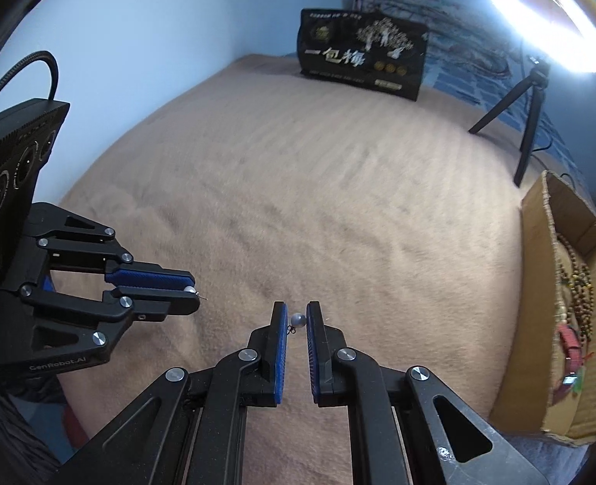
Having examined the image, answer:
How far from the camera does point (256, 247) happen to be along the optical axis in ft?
0.622

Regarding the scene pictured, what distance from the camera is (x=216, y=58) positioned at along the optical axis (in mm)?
440

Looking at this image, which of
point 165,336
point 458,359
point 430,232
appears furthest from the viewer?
point 430,232

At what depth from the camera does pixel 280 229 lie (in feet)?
0.648

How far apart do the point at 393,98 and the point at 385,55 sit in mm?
82

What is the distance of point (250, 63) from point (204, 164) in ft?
1.390

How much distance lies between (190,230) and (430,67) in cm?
82.7

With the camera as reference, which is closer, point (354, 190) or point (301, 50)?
point (354, 190)

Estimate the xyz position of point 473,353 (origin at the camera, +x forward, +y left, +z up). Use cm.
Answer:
(12.6, -13.0, -8.1)

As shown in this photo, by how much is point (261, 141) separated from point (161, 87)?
1.155ft

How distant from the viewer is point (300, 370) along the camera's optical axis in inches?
5.41

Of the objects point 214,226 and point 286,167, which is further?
point 286,167

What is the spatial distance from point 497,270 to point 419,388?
0.574 ft

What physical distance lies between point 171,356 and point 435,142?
0.371 metres

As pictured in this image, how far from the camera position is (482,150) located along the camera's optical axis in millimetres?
255

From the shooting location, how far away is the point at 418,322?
0.479ft

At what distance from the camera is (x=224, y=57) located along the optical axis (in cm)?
45.7

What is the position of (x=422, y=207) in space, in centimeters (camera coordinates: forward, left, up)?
(20.0, -11.7, 3.4)

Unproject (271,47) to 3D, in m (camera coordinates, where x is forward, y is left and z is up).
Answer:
(0.548, 0.080, 0.602)

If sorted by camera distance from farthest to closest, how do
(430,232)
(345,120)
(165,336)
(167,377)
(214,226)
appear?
(345,120) → (214,226) → (430,232) → (165,336) → (167,377)

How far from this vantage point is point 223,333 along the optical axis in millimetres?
154

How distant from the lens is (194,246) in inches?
7.71

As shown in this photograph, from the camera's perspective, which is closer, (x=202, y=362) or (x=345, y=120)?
(x=202, y=362)
